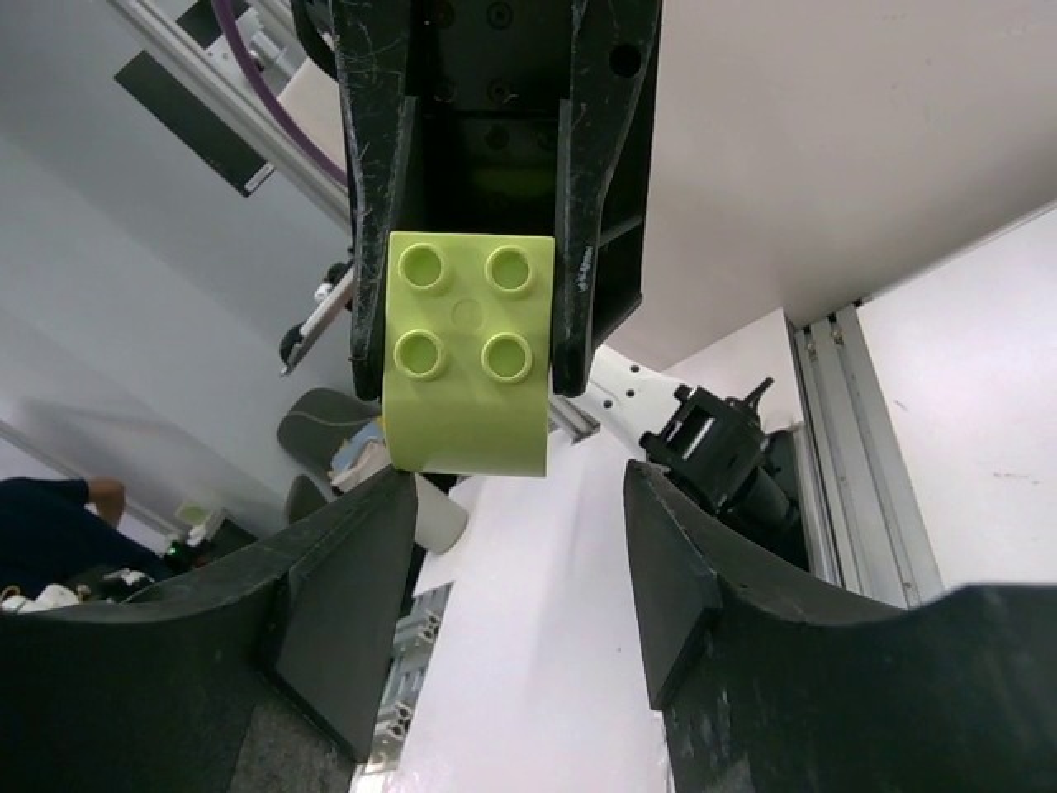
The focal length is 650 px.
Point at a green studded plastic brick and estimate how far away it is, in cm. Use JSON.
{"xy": [468, 298], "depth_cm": 12.0}
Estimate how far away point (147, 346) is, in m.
2.472
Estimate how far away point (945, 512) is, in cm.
45.5
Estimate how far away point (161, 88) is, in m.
0.818
